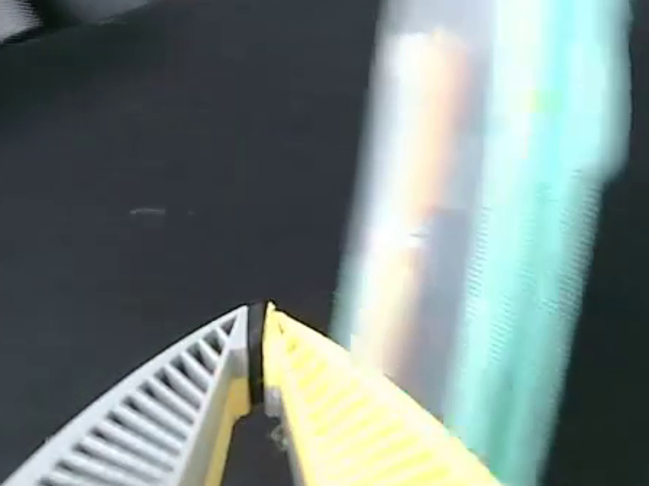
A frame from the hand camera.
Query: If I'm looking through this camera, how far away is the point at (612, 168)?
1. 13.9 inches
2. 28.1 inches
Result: 1
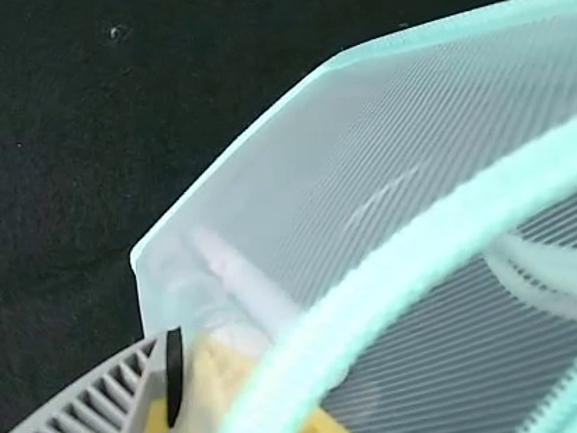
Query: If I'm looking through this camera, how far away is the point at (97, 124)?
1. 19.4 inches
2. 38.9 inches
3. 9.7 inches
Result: 3
